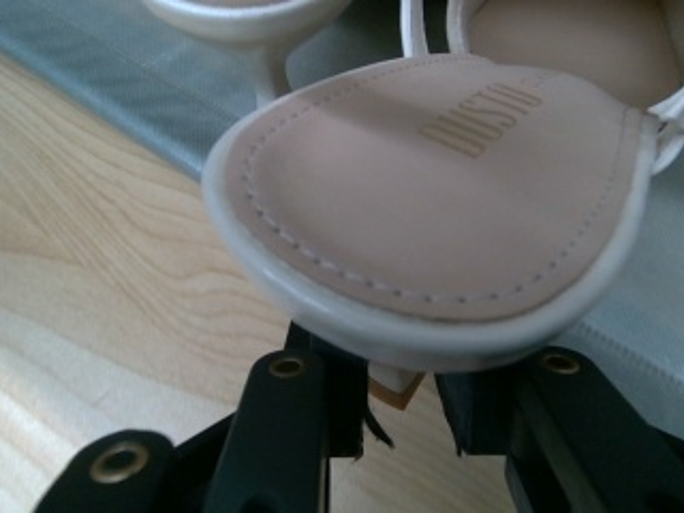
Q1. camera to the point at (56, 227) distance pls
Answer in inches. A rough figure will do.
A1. ~7 in

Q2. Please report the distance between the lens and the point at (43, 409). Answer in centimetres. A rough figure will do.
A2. ~14 cm

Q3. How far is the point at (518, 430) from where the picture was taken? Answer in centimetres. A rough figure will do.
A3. ~7 cm

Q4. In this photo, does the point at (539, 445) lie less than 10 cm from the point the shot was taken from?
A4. Yes

